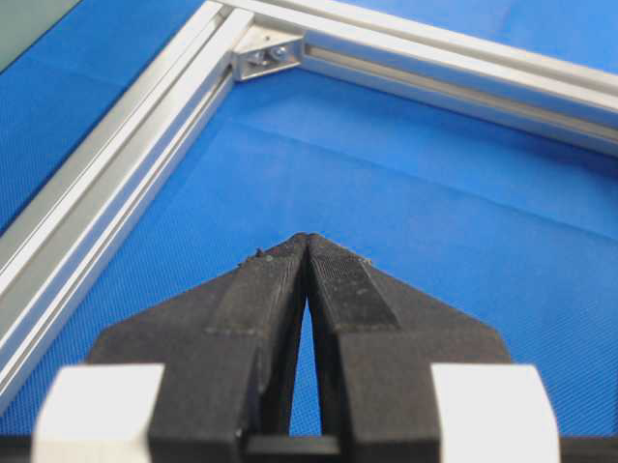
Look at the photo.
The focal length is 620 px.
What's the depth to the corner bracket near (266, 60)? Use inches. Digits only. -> 13.2
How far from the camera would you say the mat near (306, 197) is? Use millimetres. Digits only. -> 289
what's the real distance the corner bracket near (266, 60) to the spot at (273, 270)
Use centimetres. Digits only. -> 24.3
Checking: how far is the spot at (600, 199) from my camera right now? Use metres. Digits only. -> 0.298
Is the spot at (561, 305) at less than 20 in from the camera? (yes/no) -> Yes
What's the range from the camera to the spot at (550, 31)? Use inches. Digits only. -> 15.2
